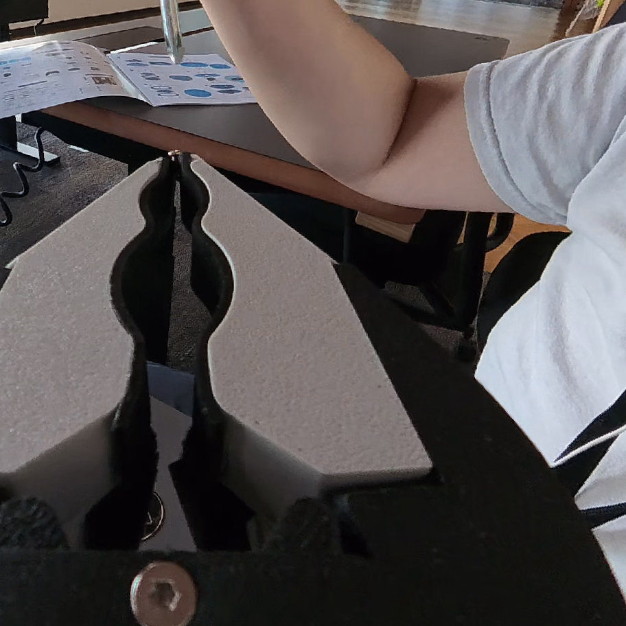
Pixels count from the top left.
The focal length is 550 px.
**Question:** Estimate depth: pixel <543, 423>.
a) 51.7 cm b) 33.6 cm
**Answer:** b)

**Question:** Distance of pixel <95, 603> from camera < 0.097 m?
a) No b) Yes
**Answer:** b)

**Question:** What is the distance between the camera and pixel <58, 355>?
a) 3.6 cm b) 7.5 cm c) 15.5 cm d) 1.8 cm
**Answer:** b)

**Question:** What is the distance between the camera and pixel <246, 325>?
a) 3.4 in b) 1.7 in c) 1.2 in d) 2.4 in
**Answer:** a)

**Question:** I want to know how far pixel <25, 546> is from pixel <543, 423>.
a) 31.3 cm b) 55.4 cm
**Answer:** a)

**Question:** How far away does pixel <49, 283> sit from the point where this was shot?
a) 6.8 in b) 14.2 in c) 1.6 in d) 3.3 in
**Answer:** d)

